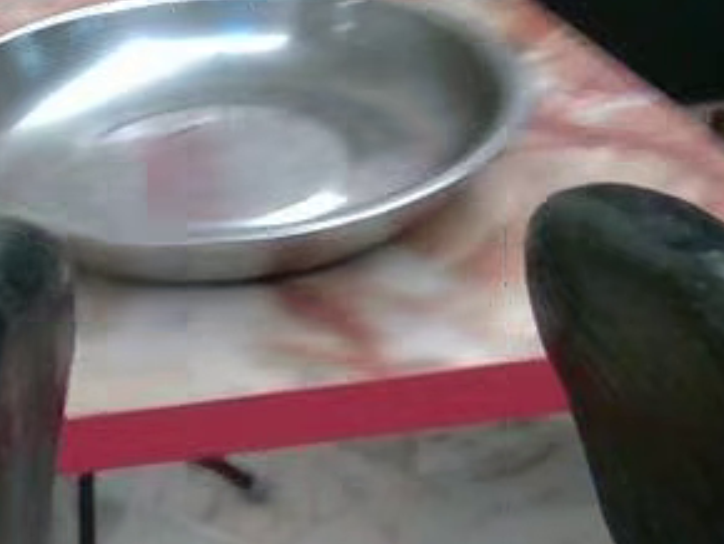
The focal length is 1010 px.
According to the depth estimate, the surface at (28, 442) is 7.1 cm from the camera.
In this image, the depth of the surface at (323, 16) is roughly 36.5 cm.
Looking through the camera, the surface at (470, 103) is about 32.2 cm away.
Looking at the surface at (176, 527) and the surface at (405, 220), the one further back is the surface at (176, 527).
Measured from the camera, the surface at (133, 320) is 23.8 cm away.
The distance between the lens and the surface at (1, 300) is 7.1 cm.
